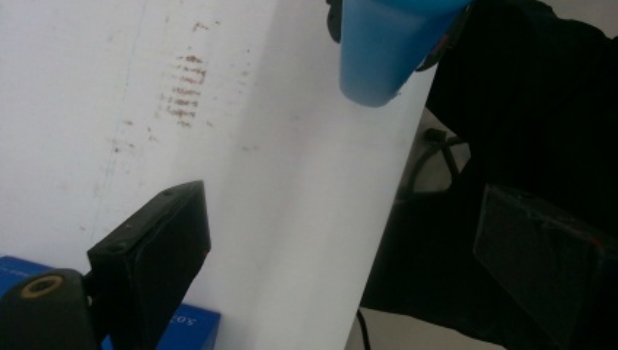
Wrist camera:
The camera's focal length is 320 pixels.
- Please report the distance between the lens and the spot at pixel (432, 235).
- Its depth is about 43 centimetres.
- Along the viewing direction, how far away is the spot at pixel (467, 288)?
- I'd estimate 42 centimetres.
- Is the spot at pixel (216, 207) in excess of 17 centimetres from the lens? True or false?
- True.
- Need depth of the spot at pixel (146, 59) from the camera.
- About 32 centimetres from the camera.
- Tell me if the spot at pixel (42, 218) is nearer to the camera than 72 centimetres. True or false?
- True.
